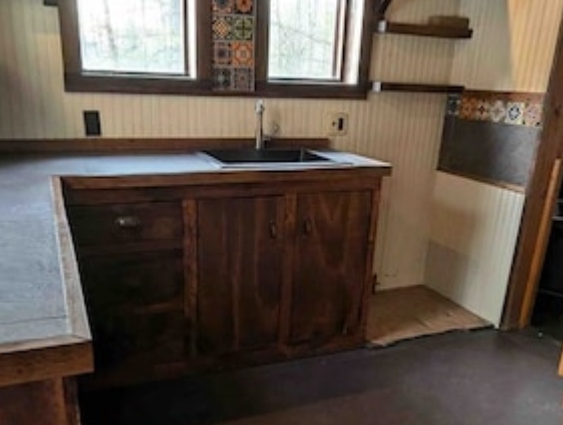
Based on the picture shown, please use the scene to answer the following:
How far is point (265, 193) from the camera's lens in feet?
7.57

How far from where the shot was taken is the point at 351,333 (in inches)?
105

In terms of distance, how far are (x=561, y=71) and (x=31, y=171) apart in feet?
8.27

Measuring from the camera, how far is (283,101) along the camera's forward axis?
2.96 metres

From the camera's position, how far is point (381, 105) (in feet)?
10.6

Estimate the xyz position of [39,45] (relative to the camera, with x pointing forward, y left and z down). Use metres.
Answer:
(2.41, 1.11, -0.75)

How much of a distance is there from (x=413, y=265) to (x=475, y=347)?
2.90ft

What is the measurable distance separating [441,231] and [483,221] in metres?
0.38

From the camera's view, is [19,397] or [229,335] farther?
[229,335]

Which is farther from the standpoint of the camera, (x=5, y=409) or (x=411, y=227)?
(x=411, y=227)

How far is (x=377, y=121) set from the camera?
3245 millimetres

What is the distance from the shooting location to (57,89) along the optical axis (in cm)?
247

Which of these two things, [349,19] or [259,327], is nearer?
[259,327]

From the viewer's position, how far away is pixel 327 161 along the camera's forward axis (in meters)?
2.68

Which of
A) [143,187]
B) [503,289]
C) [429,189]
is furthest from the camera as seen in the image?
[429,189]

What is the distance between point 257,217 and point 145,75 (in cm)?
98

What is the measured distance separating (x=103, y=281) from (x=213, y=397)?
0.70 metres

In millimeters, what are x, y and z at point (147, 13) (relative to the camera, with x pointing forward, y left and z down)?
(2645, 666, -971)

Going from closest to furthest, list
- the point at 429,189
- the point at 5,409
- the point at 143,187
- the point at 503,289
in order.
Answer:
the point at 5,409
the point at 143,187
the point at 503,289
the point at 429,189

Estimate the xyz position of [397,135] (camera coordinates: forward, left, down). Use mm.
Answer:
(3320, -726, -466)

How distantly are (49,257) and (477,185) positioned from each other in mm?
2636

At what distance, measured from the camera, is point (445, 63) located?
335 centimetres

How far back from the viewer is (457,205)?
3.32 m
